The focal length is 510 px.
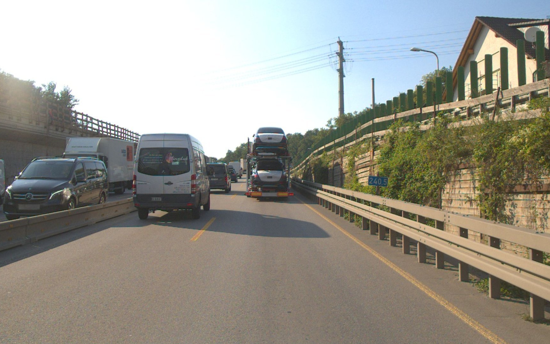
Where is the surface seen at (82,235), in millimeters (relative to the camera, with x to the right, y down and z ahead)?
(-4533, 1434, 12122)

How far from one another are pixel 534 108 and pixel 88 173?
13980 millimetres

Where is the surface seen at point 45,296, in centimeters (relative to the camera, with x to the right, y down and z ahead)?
(-278, 143, 624)

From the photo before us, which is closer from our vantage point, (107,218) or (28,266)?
(28,266)

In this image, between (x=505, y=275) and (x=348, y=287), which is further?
(x=348, y=287)

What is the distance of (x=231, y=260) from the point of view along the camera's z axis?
884 centimetres

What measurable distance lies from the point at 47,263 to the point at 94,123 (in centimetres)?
4079

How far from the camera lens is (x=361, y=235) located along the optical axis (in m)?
12.4

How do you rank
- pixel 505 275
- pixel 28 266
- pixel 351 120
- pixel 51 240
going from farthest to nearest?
pixel 351 120
pixel 51 240
pixel 28 266
pixel 505 275

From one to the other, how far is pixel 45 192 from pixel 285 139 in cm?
1297

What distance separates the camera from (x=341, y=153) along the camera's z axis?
25.6 m

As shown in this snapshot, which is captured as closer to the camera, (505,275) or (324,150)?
(505,275)

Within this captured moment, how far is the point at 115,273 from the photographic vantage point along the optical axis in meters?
7.72

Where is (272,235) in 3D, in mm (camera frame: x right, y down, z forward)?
(-57, 1446, 12350)

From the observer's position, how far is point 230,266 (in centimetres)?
825

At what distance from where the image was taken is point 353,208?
15064 millimetres

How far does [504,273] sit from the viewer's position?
18.7ft

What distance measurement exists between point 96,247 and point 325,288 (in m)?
5.46

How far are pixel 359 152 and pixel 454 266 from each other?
12.7 metres

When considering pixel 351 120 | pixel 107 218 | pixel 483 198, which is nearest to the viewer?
pixel 483 198

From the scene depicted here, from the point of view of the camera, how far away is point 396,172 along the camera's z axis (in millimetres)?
14495

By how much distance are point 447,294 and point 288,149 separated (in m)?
24.2

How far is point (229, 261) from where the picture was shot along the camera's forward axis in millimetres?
8712
